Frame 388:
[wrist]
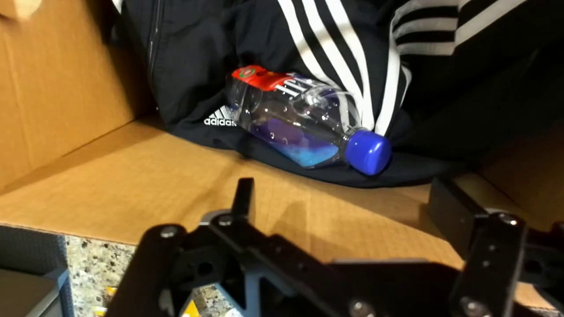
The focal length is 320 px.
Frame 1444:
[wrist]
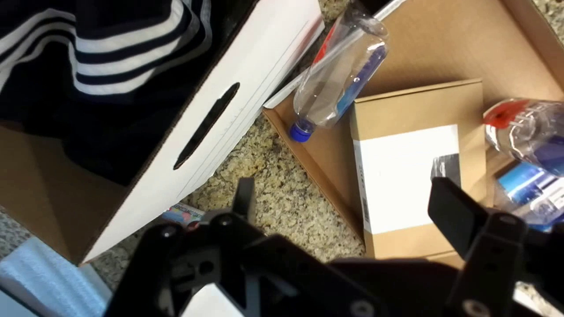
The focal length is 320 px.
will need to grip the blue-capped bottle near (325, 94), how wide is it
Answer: 6.6cm wide.
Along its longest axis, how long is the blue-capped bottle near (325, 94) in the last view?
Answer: About 18.3cm, I think.
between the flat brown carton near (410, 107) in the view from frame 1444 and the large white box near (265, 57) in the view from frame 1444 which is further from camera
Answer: I'd go with the flat brown carton.
